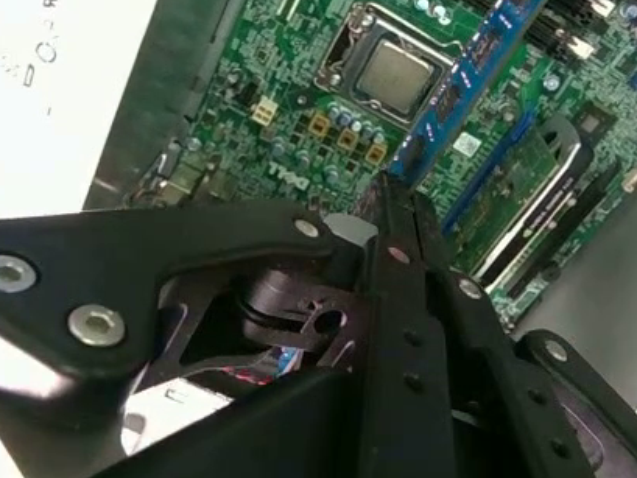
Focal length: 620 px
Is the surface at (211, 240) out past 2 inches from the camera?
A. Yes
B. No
A
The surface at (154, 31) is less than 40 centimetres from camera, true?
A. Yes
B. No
A
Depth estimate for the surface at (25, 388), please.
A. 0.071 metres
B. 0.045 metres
A
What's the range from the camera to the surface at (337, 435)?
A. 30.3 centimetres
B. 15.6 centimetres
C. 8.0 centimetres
C
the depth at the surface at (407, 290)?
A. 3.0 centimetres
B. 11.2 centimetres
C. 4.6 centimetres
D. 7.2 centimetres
B
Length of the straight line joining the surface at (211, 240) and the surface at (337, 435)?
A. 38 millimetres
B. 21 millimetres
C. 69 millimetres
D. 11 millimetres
A
